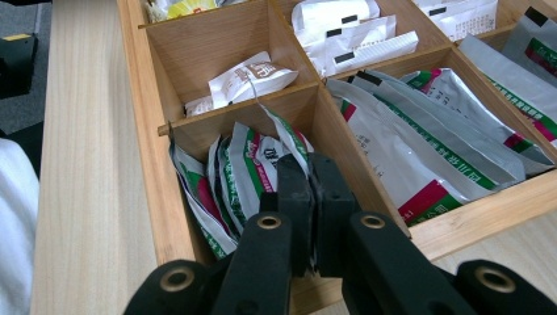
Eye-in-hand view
How far from the camera would you say the surface at (360, 106) is? A rough figure will do. Tell me briefly.

About 126mm.

what is distance between the surface at (149, 78) and the surface at (84, 15)
A rough figure will do. Answer in a sentence.

It comes to 211mm.

What's the distance from my viewpoint to the surface at (290, 59)? A rough figure will do. Answer in a sentence.

Its depth is about 150mm.

Which is more close to camera, the surface at (149, 78) or the surface at (84, 15)? Tell me briefly.

Closer: the surface at (149, 78)

What distance separates the surface at (112, 54) from the camera? A rough figure will do. Answer in a sentence.

Its depth is about 244mm.

which is nearer, the surface at (426, 54) or the surface at (325, 179)
Answer in a sentence.

The surface at (325, 179) sits closer.

